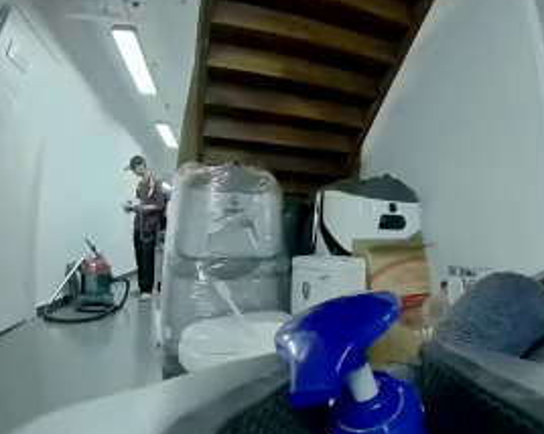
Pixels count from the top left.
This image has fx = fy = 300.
**Question:** Check which of the cloth at pixel (498, 311) and the spot at pixel (289, 286) is farther from the camera.
**Answer:** The spot at pixel (289, 286).

**Question:** The spot at pixel (147, 90) or the spot at pixel (220, 337), farther from camera?
**Answer:** The spot at pixel (147, 90).

**Question:** What's the distance from my viewpoint to the spot at pixel (542, 347) (inches)?
**Answer:** 2.9 inches.

**Question:** What depth would a depth sensor at the camera report for the spot at pixel (538, 349) (inches)?
**Answer:** 2.9 inches.

**Question:** Say the depth of the spot at pixel (360, 262). (in inches)
**Answer:** 44.8 inches.

**Question:** In this photo, does the spot at pixel (473, 39) lie less than 20 inches from the point the shot was taken from?
**Answer:** No.

